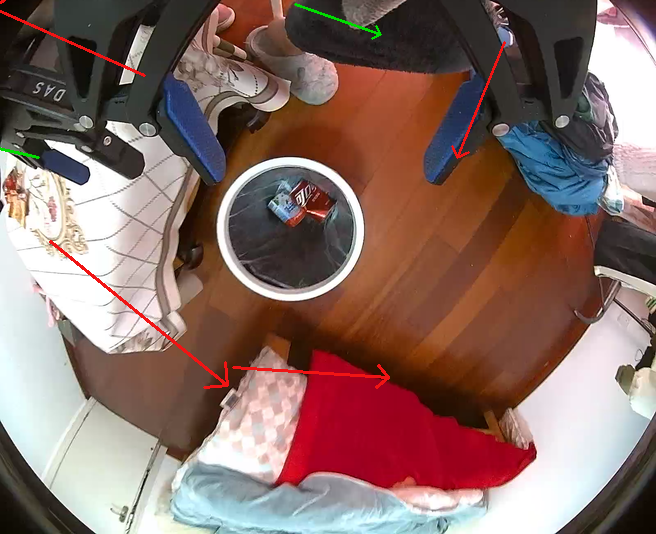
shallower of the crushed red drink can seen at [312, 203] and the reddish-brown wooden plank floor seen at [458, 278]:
crushed red drink can
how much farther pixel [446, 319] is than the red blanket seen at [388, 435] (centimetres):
20
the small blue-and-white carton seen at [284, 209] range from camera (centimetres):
61
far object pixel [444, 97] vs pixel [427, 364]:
pixel [427, 364]
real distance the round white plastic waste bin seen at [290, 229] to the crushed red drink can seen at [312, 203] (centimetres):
9
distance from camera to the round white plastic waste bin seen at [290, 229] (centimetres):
62
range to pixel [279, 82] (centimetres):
33
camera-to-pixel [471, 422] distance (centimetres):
111
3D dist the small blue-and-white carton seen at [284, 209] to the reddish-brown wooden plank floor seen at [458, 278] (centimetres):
58
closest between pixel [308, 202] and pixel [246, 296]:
pixel [308, 202]
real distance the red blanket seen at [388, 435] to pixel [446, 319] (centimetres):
44
